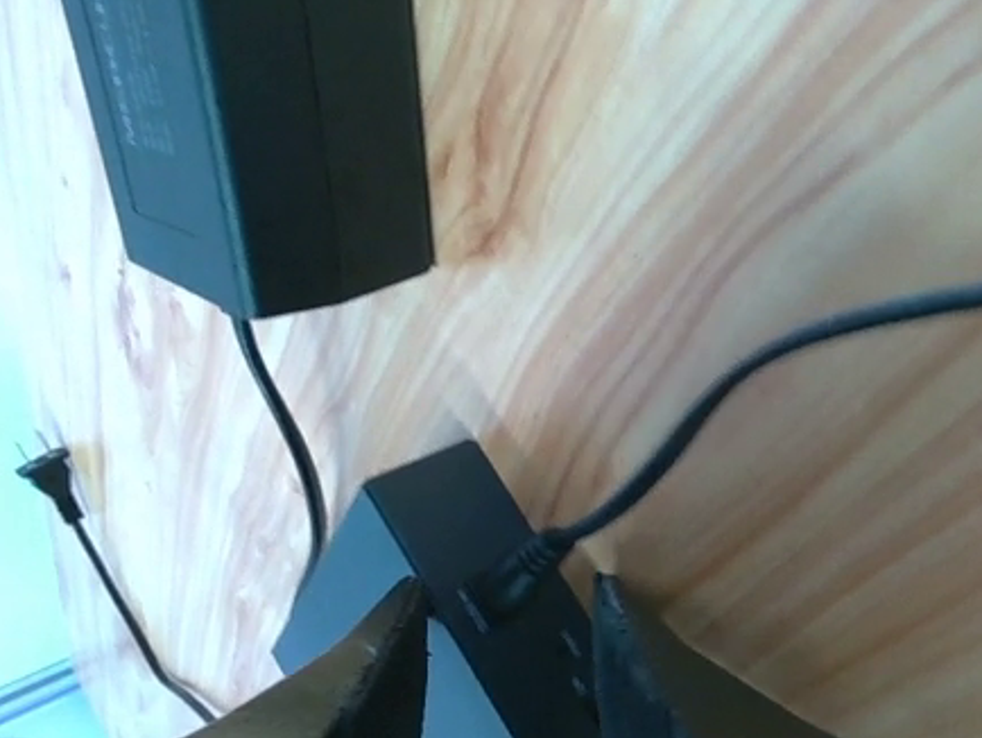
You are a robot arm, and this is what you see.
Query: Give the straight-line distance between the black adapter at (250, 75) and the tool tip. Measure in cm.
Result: My estimate: 9.1 cm.
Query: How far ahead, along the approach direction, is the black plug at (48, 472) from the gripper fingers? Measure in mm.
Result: The black plug at (48, 472): 251 mm.
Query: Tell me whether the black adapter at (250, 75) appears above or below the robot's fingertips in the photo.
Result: In the photo, the black adapter at (250, 75) is above the robot's fingertips.
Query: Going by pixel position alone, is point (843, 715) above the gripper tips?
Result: No.
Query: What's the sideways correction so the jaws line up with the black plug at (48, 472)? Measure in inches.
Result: 10.6 in left or so.
